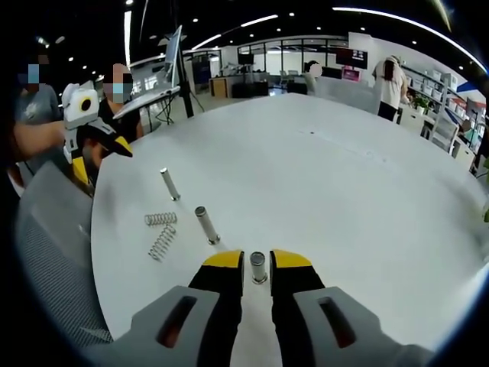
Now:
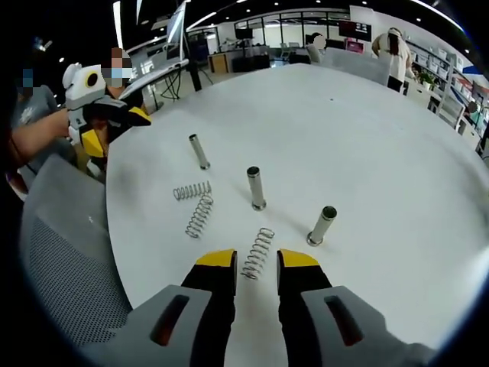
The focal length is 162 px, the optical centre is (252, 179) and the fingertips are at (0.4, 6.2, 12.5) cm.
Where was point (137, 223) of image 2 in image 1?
[113, 241]
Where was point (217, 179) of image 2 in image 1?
[184, 210]
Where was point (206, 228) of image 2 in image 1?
[167, 254]
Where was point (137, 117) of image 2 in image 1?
[121, 147]
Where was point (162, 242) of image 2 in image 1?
[131, 260]
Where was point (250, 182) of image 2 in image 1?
[199, 220]
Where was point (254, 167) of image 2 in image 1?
[201, 206]
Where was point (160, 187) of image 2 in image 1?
[135, 212]
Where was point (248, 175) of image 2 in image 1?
[196, 214]
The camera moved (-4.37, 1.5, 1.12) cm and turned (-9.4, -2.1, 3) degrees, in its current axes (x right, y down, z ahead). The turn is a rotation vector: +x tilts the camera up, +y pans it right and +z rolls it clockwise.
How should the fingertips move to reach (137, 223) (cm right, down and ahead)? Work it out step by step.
Match in image 1: (113, 241)
Lens distortion: too large to triangulate
Depth by eye: about 18.2 cm
Right of the camera: about -16.4 cm
Down from the camera: about 6.3 cm
Offset = (right, down, depth) - fingertips = (-16.4, 6.3, 18.2) - (0.4, 6.2, 12.5) = (-16.8, 0.1, 5.7) cm
Between the fingers? no
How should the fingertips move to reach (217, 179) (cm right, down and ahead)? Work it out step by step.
Match in image 1: (184, 210)
Lens distortion: too large to triangulate
Depth by eye: about 22.0 cm
Right of the camera = (x - centre x) * depth / focal length = (217 - 252) * 22.0 / 162 = -4.8 cm
Down from the camera = (y - centre y) * depth / focal length = (179 - 179) * 22.0 / 162 = 0.0 cm
Offset = (right, down, depth) - fingertips = (-4.8, 0.0, 22.0) - (0.4, 6.2, 12.5) = (-5.2, -6.2, 9.5) cm
Between the fingers? no
